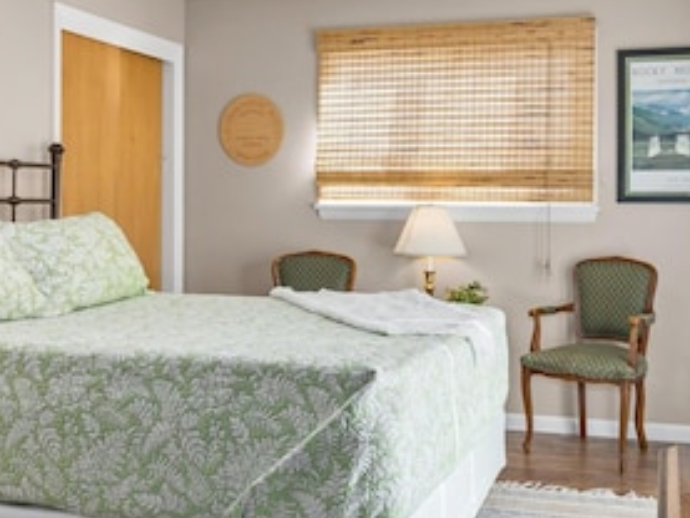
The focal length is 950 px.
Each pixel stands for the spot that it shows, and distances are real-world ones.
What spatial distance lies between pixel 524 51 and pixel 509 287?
51.3 inches

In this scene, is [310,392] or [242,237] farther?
[242,237]

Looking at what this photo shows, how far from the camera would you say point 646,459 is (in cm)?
453

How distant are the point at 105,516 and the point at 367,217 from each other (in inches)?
128

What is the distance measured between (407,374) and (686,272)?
2.99 metres

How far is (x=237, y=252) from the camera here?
18.9ft

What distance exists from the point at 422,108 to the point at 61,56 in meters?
1.95

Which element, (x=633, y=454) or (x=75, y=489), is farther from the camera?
(x=633, y=454)

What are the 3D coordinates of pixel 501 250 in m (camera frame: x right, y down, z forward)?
(0.88, -0.05, 5.25)

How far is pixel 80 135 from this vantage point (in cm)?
499

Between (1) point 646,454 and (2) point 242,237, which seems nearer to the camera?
(1) point 646,454

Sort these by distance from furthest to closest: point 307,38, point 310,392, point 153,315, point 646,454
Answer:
point 307,38
point 646,454
point 153,315
point 310,392

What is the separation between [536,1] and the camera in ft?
16.9

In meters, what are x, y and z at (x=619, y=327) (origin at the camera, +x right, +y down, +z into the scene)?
(1.45, 0.36, 4.94)

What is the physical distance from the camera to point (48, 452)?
2.50 meters

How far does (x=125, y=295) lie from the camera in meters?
3.98

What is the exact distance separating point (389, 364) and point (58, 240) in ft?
5.93

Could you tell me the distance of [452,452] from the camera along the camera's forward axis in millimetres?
2875

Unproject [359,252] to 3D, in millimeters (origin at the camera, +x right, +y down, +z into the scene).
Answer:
(92, -36, 5531)

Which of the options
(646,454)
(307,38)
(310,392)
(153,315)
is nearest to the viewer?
(310,392)

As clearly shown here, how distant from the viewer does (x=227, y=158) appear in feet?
19.0

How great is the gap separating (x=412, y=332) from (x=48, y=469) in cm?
116

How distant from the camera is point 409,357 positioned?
2.62 meters
